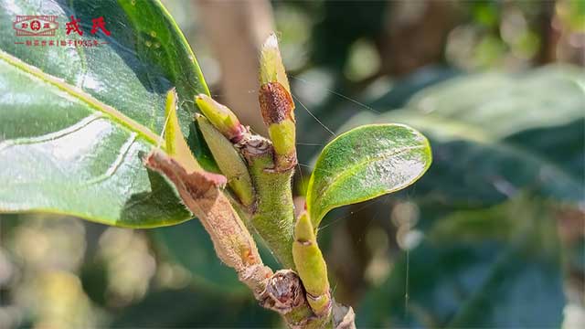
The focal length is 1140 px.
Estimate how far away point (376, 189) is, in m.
0.17
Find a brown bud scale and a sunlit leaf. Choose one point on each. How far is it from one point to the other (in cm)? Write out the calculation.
Brown bud scale: at (275, 103), depth ≈ 15.9 cm
Sunlit leaf: at (366, 166), depth ≈ 17.3 cm
Gap in the image plane ≈ 1.6 cm
Depth gap = 17.3 - 15.9 = 1.4 cm
Total distance = sqrt(gap in the image plane^2 + depth gap^2) = sqrt(1.6^2 + 1.4^2) = 2.1 cm
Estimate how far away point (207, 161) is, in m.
0.17
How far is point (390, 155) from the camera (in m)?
0.17
